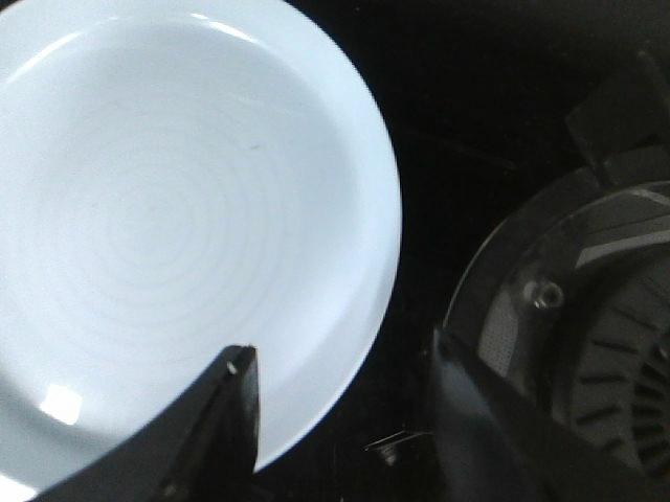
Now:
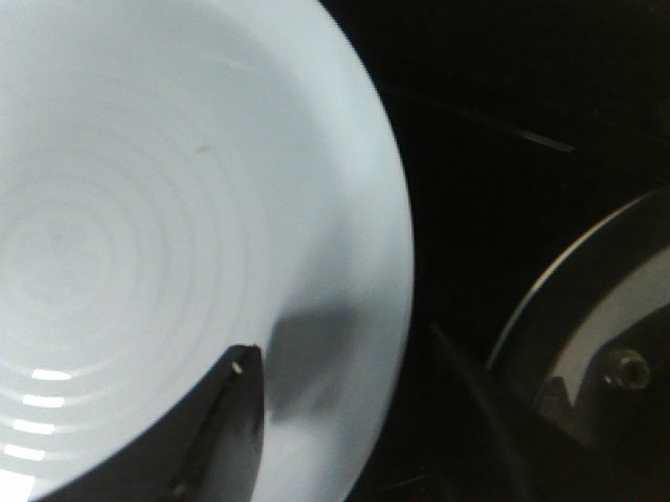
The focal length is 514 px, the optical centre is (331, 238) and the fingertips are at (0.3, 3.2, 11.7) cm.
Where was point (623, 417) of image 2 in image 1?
[546, 330]
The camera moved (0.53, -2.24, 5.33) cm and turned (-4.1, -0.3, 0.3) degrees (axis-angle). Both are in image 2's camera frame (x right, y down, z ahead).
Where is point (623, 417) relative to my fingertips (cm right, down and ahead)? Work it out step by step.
In image 1: (546, 330)
Lens distortion: small
Corrected for the turn = (546, 330) rotated by (4.1, 0.3, -0.3) degrees = (547, 291)
Shift in y = 291 - 417 = -126 px
Pixels from centre = 291 - 238 = 53 px
Depth = (focal length × move down - pixels from centre × move ahead) / shift = (514 × (-2.24) - 53 × 5.33) / (-126) = (-1151.36 - 282.49) / (-126) = -1433.85 / (-126) = 11.4 cm
Right of the camera = (x - centre x) × depth / focal length = (623 - 331) × 11.4 / 514 = 6.5 cm
Down from the camera = (y - centre y) × depth / focal length = (417 - 238) × 11.4 / 514 = 4.0 cm
Offset = (right, down, depth) - fingertips = (6.5, 4.0, 11.4) - (0.3, 3.2, 11.7) = (6.2, 0.8, -0.3) cm
If I closed now, would that point be between the fingertips? no
